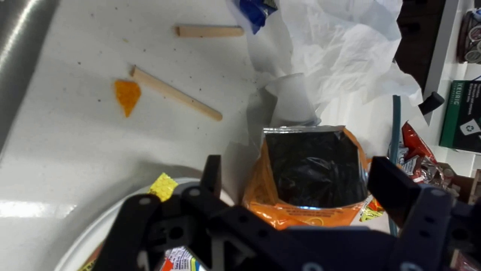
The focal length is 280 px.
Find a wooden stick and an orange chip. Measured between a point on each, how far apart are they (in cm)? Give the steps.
Wooden stick: pixel (141, 76), depth ≈ 16.5 cm
Orange chip: pixel (127, 89), depth ≈ 16.3 cm
Gap across the image ≈ 1.0 cm
Depth gap = 16.5 - 16.3 = 0.2 cm
Distance = √(gap across the image² + depth gap²) = √(1.0² + 0.2²) = 1.0 cm
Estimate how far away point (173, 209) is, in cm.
11.2
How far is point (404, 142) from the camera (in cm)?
55.6
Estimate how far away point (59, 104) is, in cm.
13.9
